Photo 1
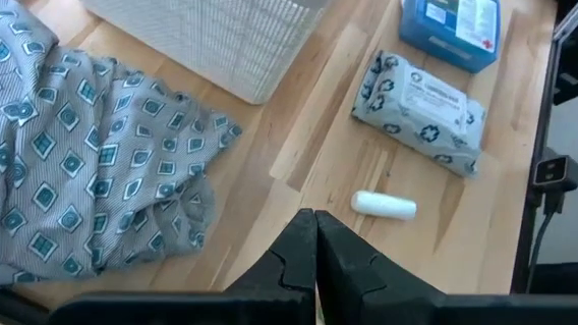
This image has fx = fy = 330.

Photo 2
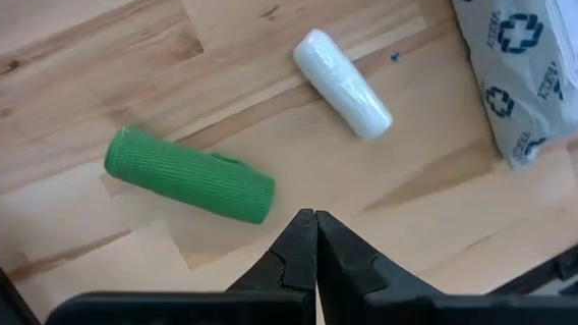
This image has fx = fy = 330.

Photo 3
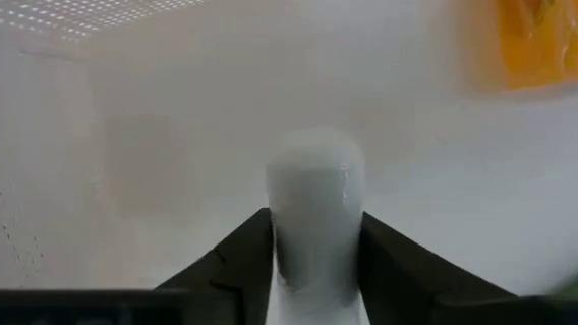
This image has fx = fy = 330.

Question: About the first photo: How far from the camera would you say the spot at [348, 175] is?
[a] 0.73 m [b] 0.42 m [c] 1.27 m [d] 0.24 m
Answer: [b]

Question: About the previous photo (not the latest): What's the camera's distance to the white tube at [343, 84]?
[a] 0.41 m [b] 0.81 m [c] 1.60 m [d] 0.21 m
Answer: [d]

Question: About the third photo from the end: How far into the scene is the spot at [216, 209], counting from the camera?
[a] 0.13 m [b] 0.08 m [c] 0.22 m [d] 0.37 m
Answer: [d]

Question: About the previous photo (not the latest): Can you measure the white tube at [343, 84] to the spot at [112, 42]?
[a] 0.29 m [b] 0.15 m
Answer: [b]

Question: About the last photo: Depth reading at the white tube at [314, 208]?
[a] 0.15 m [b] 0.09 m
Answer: [b]

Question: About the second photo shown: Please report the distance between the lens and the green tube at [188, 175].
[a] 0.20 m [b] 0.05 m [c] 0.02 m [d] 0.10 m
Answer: [a]

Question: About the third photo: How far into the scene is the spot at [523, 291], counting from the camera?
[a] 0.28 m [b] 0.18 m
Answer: [b]

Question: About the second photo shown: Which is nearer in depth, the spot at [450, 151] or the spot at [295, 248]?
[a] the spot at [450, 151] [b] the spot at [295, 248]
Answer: [b]

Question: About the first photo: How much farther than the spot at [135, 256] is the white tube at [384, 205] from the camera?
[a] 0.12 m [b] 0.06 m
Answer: [a]

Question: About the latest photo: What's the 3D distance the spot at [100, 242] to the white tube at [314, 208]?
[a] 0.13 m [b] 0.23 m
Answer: [a]

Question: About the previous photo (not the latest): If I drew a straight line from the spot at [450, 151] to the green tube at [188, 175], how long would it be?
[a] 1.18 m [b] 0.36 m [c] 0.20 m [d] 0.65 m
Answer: [c]

